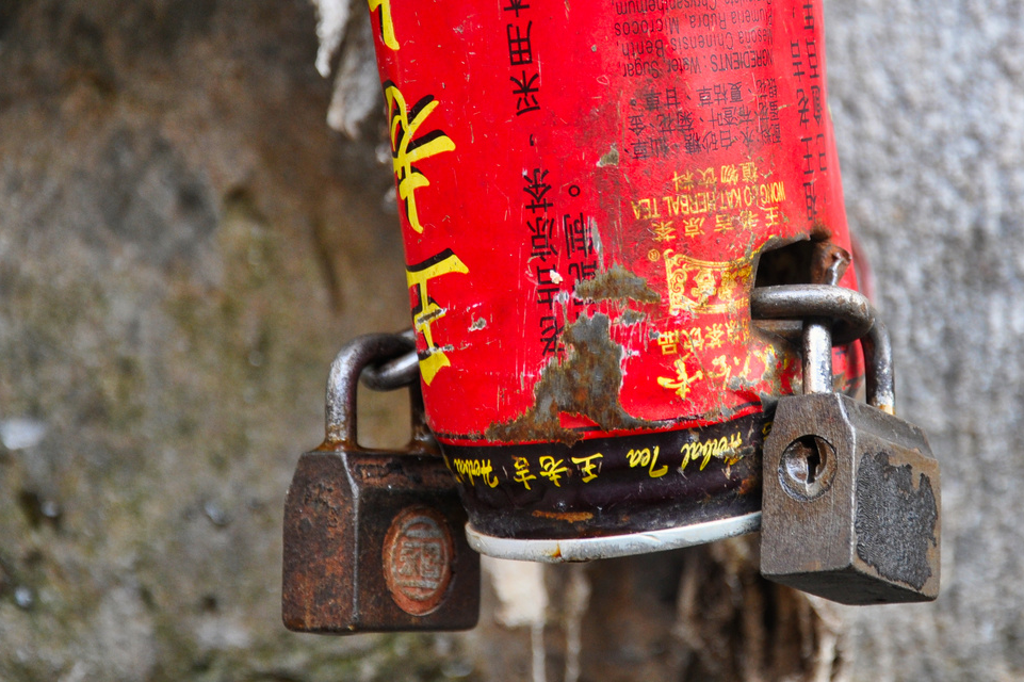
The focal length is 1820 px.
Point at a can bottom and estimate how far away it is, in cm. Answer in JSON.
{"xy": [614, 542], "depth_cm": 27.4}
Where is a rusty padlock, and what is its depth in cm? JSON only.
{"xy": [846, 465], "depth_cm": 26.7}
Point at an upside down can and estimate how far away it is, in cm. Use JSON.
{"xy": [595, 111], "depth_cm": 27.0}
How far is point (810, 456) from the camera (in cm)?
27.9
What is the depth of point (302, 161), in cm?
36.6
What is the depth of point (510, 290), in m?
0.275
